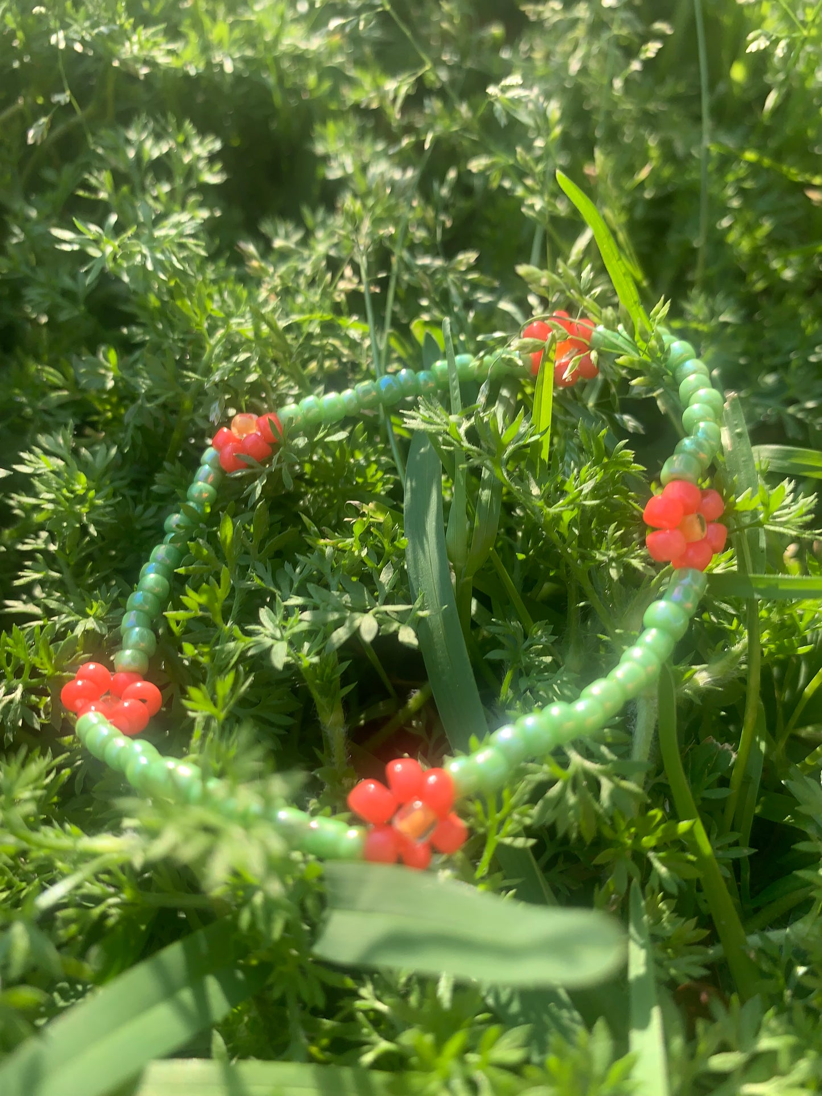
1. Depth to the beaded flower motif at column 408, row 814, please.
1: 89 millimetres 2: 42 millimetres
1
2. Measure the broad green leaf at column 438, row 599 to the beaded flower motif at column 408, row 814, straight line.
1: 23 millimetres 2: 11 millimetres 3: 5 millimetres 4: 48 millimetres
1
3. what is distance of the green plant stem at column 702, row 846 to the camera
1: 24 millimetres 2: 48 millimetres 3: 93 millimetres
3
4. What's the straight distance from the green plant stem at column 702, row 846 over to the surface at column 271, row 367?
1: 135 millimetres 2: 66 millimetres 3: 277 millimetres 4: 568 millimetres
2
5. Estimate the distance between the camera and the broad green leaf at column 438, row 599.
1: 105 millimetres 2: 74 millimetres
1
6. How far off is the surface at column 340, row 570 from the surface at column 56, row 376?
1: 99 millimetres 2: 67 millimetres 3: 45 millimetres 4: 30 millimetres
3
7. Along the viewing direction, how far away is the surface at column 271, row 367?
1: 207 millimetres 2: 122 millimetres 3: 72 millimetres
2
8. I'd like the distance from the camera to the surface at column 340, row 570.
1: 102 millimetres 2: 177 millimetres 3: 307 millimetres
1
